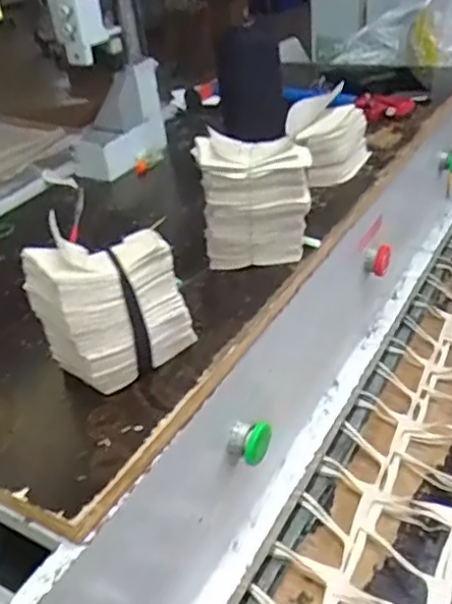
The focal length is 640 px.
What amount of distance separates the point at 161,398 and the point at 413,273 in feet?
2.024

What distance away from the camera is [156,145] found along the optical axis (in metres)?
0.916

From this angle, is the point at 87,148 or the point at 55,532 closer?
the point at 55,532

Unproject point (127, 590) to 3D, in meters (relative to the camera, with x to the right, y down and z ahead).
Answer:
(-0.096, 0.283, 0.643)

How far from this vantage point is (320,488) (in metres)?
0.740

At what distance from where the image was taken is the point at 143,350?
0.489 metres

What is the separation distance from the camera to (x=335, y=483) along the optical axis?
73.7 cm

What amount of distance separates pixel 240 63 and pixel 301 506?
1.674ft

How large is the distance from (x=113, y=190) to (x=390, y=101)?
1.360ft

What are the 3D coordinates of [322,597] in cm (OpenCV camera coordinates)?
(9.3, 28.6, 62.9)

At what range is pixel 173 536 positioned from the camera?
686 mm

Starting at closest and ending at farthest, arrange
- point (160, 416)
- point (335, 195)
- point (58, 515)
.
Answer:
1. point (58, 515)
2. point (160, 416)
3. point (335, 195)

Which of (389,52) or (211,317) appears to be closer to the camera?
(211,317)

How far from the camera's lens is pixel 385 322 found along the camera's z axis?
2.917 feet

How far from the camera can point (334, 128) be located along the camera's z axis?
74.2 centimetres

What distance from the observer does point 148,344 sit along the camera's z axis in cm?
49.0

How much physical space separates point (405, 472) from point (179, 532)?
0.266 m

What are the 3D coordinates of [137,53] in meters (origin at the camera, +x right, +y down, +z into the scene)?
(-0.122, -0.344, 0.888)

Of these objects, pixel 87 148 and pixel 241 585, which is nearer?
pixel 241 585

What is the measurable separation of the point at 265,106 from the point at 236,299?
31.0cm

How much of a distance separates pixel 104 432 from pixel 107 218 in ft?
1.201

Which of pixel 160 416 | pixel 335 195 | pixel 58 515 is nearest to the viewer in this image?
pixel 58 515

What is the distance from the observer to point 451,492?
0.695 metres
